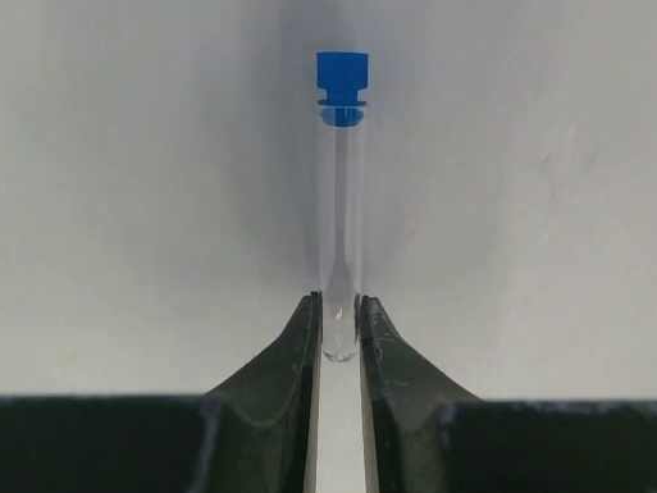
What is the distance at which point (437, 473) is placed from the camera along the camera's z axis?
0.040 metres

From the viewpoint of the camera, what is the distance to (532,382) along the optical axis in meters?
0.168

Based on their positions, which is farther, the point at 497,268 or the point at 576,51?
the point at 497,268

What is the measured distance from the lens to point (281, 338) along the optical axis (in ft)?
0.354

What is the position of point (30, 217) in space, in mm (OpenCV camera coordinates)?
(-92, -9, 156)

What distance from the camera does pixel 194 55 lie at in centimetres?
13.3

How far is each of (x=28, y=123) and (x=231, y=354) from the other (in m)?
0.093

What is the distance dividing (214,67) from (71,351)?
112 millimetres

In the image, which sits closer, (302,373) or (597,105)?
(302,373)

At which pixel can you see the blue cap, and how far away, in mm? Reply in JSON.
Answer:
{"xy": [343, 72], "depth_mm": 120}

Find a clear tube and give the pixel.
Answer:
[343, 220]

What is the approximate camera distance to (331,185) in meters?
0.143

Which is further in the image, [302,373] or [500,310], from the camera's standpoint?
[500,310]

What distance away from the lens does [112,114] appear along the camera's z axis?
5.57 inches

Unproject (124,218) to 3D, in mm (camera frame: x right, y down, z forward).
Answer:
(-62, -9, 154)

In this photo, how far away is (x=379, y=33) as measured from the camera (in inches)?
5.01

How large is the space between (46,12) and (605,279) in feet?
0.573

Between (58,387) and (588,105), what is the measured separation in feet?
0.646

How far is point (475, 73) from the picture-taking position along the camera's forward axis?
0.129 m
